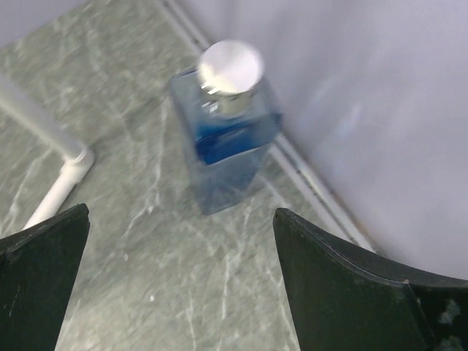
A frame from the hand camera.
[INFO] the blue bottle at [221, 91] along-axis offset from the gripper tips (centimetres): 5.6
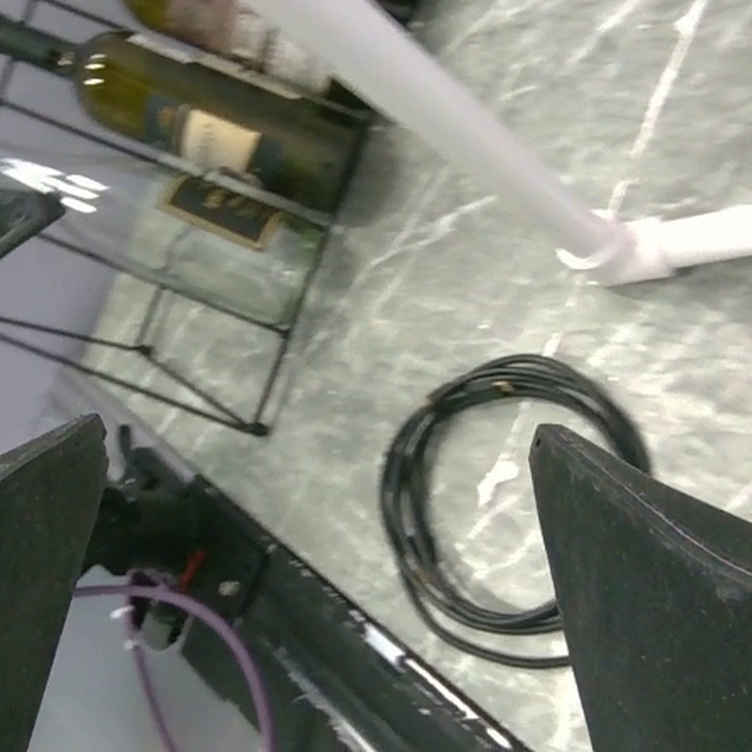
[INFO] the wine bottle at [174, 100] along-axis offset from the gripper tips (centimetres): 37.9
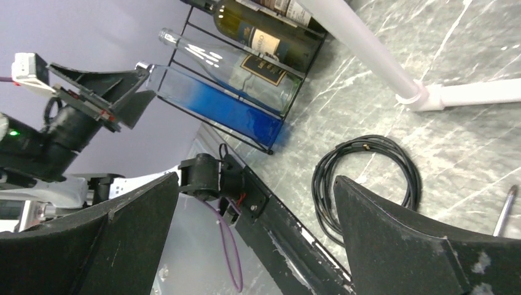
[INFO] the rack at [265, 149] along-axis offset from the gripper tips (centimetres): 28.7
